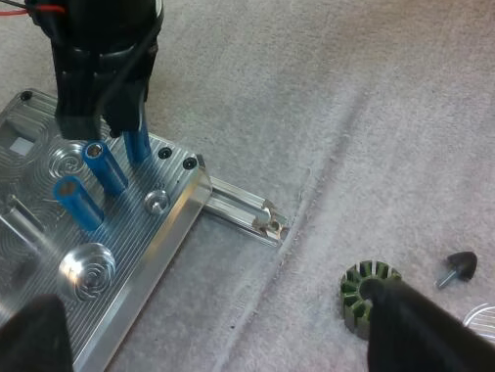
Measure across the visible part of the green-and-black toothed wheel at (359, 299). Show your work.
Physical size ≈ 4.8 cm
Edges: (346, 324), (380, 261)
Size in the image = √((380 − 346)² + (324 − 261)²) = 72 px
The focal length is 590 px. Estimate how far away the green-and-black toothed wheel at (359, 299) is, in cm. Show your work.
Distance = focal length × physical size / size in the image = 590 × 4.8 / 72 = 39.3 cm
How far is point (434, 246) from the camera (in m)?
0.42
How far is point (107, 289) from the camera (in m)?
0.39
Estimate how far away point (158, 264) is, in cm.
41.8
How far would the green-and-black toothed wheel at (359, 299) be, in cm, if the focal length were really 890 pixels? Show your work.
Distance = focal length × physical size / size in the image = 890 × 4.8 / 72 = 59.3 cm
